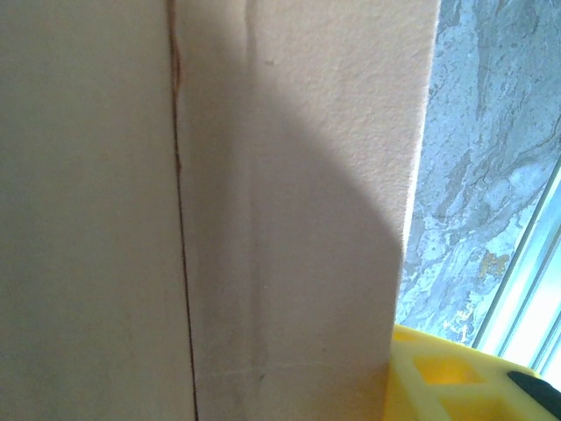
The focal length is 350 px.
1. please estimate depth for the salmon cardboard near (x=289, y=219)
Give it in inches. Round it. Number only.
2
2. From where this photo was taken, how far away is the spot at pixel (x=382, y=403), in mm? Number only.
68
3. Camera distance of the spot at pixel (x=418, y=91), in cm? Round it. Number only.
5
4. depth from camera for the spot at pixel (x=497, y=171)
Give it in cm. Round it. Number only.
18
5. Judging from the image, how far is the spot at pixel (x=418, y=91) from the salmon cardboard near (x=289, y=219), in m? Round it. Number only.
0.03
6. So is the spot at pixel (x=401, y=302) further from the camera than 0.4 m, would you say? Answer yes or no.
No
